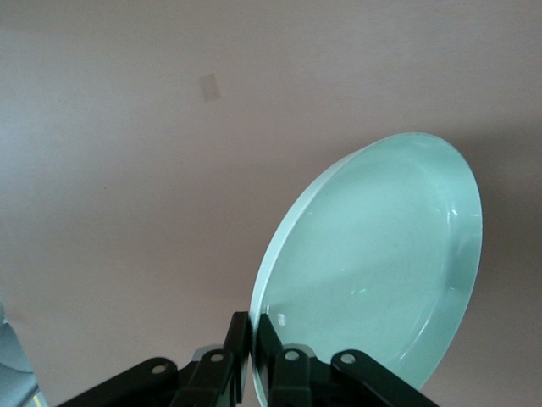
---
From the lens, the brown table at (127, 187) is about 0.49m away.
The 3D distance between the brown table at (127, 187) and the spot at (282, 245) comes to 0.39m.
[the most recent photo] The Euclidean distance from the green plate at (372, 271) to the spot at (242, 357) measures 0.11m.
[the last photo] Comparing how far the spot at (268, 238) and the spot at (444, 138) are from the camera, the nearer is the spot at (444, 138).
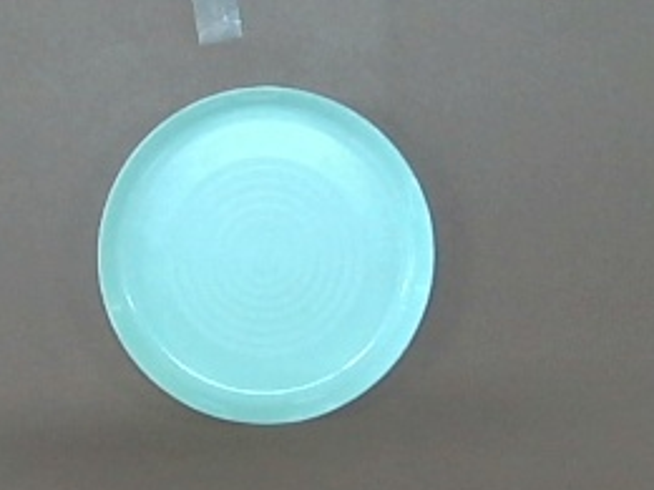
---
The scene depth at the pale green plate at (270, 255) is 0.55m.
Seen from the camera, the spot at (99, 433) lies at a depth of 0.55m.
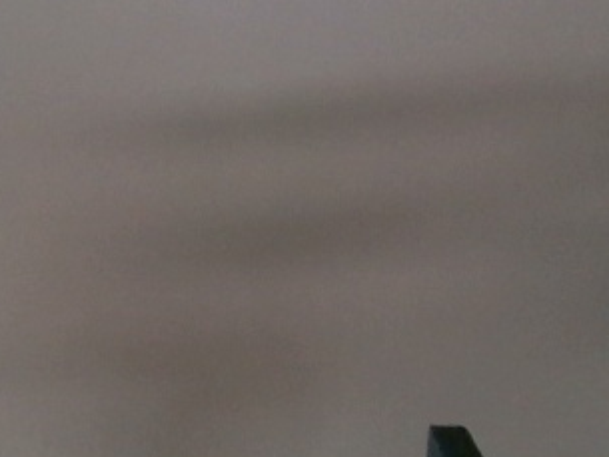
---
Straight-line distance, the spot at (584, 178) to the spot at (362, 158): 0.16m.
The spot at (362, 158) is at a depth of 0.59m.
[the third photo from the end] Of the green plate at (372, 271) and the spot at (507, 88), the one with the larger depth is the spot at (507, 88).
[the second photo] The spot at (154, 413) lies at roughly 0.55m from the camera.
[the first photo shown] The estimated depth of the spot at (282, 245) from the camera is 0.18m.
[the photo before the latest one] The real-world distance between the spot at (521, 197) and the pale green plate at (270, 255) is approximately 0.14m.
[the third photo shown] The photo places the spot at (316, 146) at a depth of 0.58m.
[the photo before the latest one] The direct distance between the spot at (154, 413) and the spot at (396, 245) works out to 0.17m.
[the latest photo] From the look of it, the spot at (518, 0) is 0.54m from the camera.
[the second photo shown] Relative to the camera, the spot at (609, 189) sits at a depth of 0.56m.
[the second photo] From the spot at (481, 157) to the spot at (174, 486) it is 0.25m.
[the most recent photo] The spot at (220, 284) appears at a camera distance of 0.63m.
